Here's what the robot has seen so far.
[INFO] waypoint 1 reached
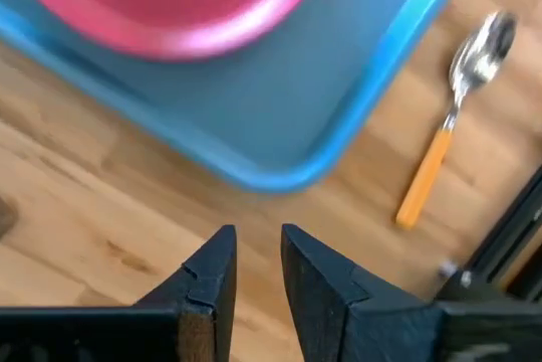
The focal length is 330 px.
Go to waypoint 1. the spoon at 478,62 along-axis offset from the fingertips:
21.0 cm.
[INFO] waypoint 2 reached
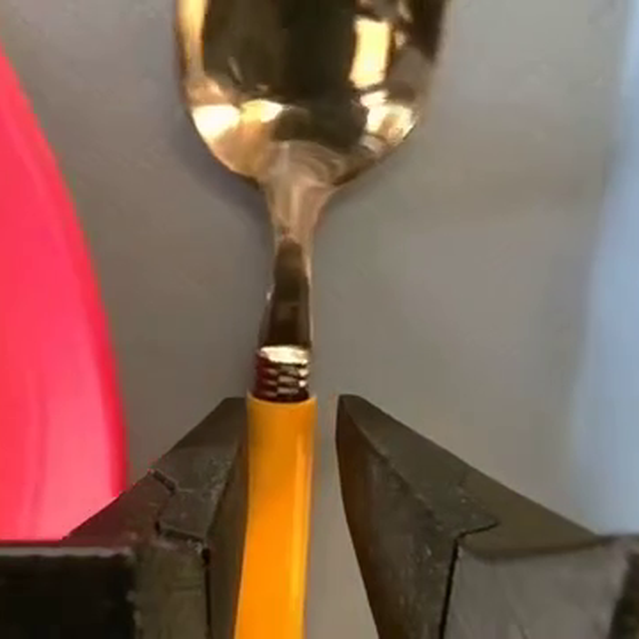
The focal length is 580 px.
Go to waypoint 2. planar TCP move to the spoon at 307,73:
Right by 0.0 cm, then up by 6.0 cm.
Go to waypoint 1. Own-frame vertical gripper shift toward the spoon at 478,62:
Up.
